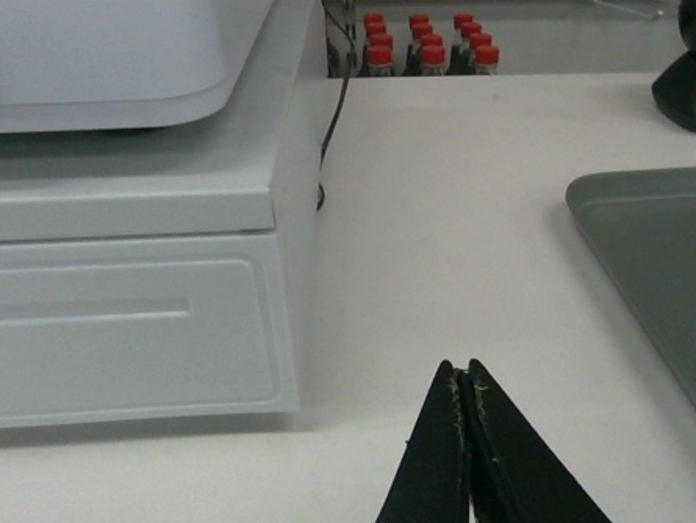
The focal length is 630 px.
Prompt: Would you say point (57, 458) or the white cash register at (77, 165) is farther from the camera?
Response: Point (57, 458) is more distant.

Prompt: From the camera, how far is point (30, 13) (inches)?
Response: Point (30, 13) sits about 6.9 inches away.

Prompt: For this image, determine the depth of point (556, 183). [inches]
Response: 17.1 inches from the camera.

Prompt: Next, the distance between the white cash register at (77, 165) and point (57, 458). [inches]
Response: 4.7 inches

